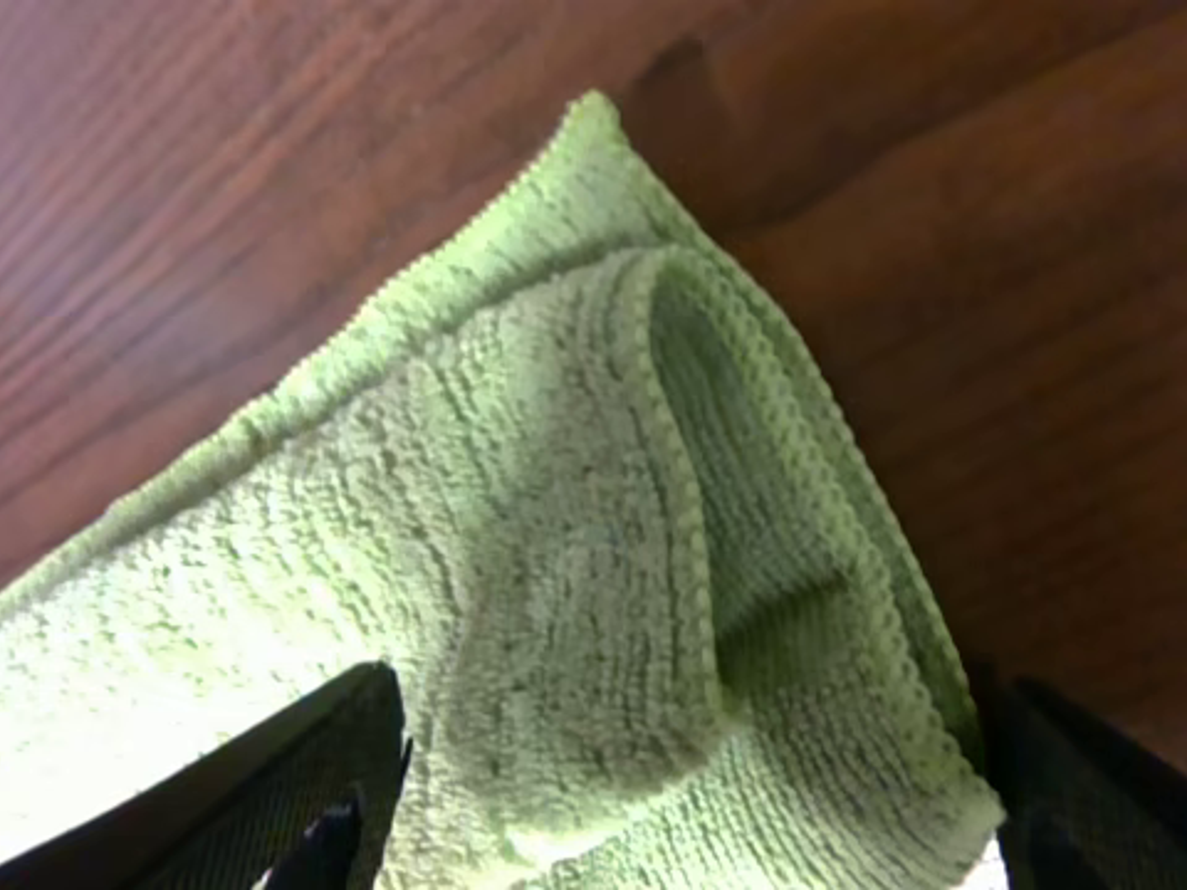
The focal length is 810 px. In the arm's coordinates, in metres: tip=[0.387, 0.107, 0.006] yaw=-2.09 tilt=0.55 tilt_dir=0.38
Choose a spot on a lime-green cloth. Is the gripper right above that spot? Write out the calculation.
Lime-green cloth: pixel (540, 503)
Spot straight below the gripper: (693, 735)
Gap right in the image ~ -0.020 m
Gap up in the image ~ 0.027 m
Image right, in the arm's axes = (cos(yaw), sin(yaw)) = (cos(-2.09), sin(-2.09)) = (-0.496, -0.868)
Image up, in the arm's axes = (-sin(yaw), cos(yaw)) = (0.868, -0.496)
Move = gap right * image right + gap up * image up = -0.020 * (-0.496, -0.868) + 0.027 * (0.868, -0.496) = (0.033, 0.004) m
Goal = tip + move = (0.387, 0.107) + (0.033, 0.004) = (0.420, 0.111) m
Length of the move = sqrt(0.033**2 + 0.004**2) = 0.033 m
Lined up (within 0.02 m)? 0.033 >= 0.02, so no
